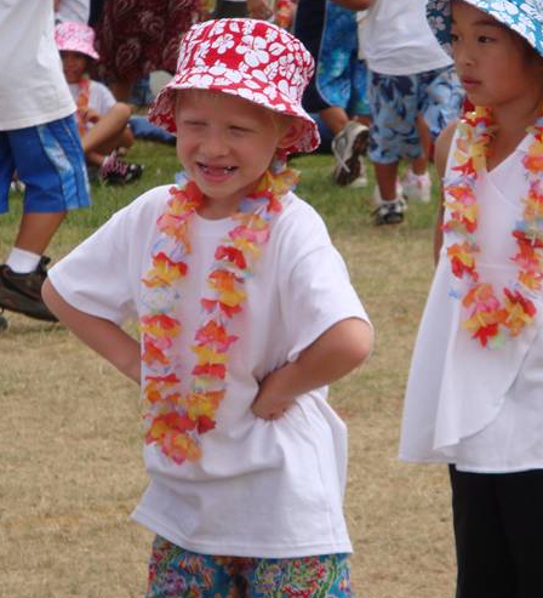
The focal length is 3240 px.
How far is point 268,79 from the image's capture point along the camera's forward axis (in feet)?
18.2

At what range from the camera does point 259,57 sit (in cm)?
557

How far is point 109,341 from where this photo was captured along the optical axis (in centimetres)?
593

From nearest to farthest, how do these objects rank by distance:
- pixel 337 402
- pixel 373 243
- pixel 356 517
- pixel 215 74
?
pixel 215 74 < pixel 356 517 < pixel 337 402 < pixel 373 243

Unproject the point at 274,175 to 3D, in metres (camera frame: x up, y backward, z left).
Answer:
(0.22, -5.77, -0.01)

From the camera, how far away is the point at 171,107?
19.2ft

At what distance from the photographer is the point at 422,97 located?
1626cm

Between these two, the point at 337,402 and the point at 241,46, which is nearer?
the point at 241,46

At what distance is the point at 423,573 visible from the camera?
807 cm

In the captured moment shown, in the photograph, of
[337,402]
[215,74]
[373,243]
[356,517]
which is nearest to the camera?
[215,74]

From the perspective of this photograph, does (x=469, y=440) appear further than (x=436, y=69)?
No

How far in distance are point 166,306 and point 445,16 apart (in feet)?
3.42

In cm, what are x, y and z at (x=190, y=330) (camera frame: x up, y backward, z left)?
(-6, -573, 14)

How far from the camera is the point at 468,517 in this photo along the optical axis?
628 centimetres

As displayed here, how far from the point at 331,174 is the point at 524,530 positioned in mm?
13077

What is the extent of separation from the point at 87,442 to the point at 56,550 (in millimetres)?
1731

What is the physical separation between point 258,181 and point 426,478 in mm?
3736

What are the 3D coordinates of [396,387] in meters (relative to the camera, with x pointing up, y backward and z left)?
(-0.31, -11.23, -0.44)

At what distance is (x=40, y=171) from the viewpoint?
12.4 meters

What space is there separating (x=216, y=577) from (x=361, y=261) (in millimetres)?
9226

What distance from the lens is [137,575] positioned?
803 cm

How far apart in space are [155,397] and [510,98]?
94 cm

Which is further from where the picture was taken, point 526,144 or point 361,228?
point 361,228
